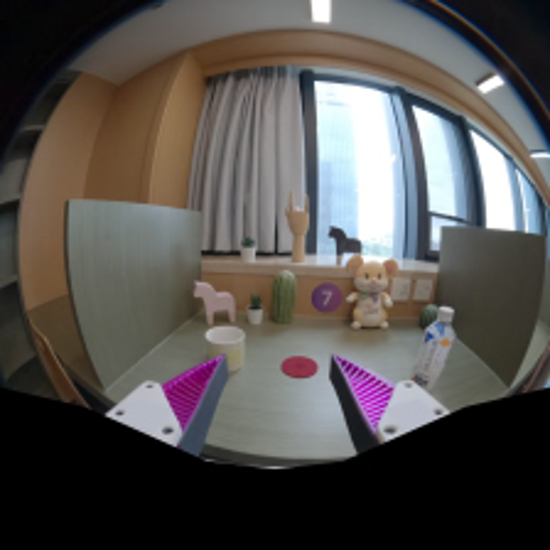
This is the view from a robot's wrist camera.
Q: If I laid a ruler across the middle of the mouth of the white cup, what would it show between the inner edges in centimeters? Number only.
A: 9
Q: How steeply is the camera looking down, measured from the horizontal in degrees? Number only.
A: 11
